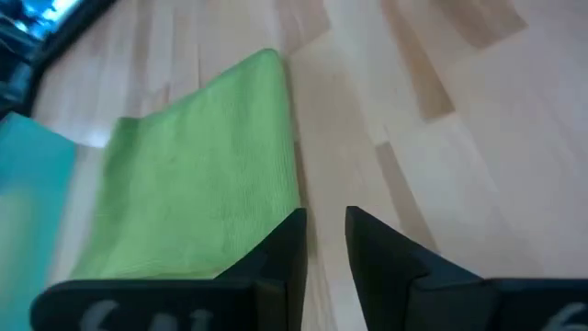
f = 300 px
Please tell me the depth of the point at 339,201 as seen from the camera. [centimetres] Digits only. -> 16.1
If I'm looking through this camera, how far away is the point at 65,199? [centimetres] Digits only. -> 34.7
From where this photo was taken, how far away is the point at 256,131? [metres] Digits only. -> 0.208
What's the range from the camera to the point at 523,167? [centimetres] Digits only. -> 12.1
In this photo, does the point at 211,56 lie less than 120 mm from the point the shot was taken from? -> no
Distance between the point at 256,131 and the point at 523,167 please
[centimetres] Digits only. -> 15.1
